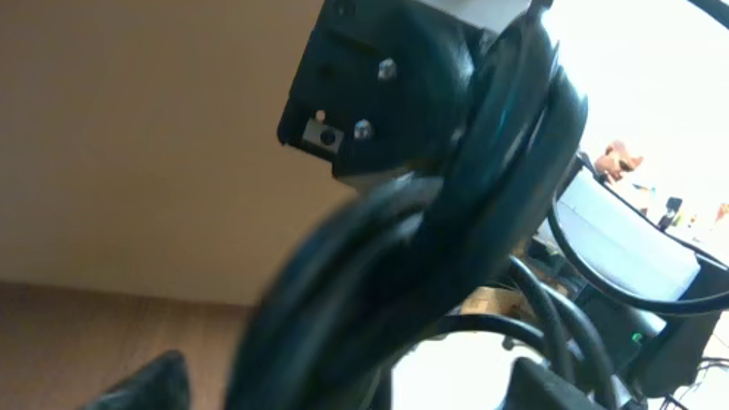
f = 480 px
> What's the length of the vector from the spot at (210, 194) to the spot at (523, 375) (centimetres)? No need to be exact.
Estimated: 85 cm.
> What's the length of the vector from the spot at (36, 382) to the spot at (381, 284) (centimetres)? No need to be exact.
Estimated: 76 cm.
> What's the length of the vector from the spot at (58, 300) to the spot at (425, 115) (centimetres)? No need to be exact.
Estimated: 92 cm.
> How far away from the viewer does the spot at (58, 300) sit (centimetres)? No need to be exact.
Roughly 84 cm.
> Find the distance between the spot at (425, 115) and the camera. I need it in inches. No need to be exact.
It's about 6 in away.
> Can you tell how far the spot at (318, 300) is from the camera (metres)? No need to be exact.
I'd say 0.11 m.
